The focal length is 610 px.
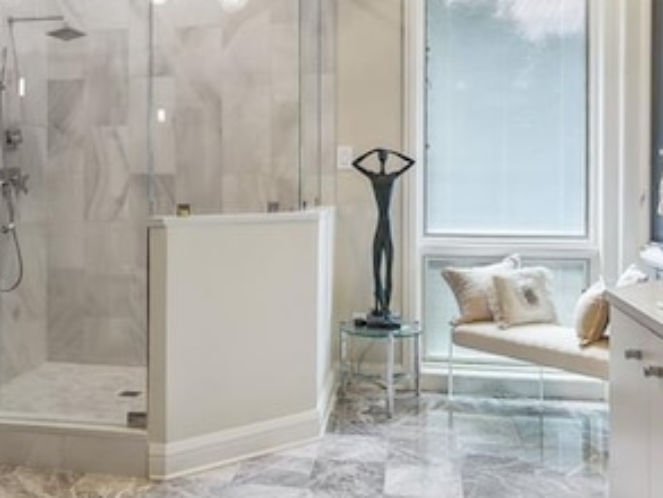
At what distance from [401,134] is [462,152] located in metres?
0.39

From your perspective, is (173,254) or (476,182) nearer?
(173,254)

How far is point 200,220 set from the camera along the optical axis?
8.17ft

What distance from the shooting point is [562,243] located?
3432 millimetres

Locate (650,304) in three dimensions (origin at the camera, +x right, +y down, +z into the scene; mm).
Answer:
(761, 121, 1552)

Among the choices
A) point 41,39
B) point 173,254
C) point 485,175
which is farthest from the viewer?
point 485,175

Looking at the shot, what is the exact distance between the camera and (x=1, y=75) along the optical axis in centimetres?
282

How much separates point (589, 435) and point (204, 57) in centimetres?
255

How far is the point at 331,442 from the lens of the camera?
285cm

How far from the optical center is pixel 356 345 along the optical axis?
356cm

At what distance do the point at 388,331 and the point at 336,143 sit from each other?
1.06 m

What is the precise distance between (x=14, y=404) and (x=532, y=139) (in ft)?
9.53

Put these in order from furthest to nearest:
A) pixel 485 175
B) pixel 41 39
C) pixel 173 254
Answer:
pixel 485 175, pixel 41 39, pixel 173 254

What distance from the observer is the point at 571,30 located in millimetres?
3323

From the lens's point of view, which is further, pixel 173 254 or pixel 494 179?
pixel 494 179

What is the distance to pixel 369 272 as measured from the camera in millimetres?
3450

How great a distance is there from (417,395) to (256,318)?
46.4 inches

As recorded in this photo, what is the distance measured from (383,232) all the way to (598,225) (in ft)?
3.82

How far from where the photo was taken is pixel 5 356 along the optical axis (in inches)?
109

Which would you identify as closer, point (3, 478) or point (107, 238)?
point (3, 478)

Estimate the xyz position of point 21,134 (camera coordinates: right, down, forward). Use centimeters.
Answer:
(-154, -57, 289)

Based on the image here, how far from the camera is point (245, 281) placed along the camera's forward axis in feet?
8.62

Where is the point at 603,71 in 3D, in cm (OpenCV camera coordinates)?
(141, -95, 321)
